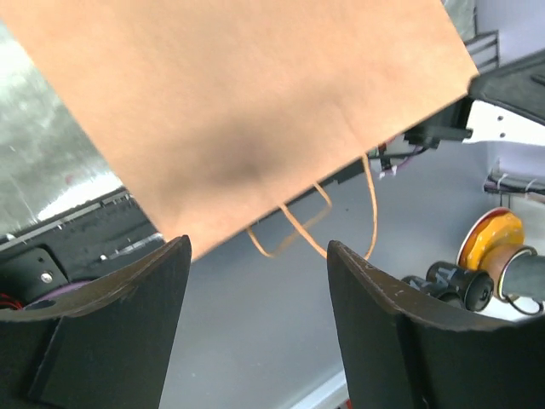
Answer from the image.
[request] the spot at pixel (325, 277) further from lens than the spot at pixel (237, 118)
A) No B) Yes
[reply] B
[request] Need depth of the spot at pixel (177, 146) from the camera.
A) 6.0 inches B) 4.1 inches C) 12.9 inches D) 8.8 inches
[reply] D
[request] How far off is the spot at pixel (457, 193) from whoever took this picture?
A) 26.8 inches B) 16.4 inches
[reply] A
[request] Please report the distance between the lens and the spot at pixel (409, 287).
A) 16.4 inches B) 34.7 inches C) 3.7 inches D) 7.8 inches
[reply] C
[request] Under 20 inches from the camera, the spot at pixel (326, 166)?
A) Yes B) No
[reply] A
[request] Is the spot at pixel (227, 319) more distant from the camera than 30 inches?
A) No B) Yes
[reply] A
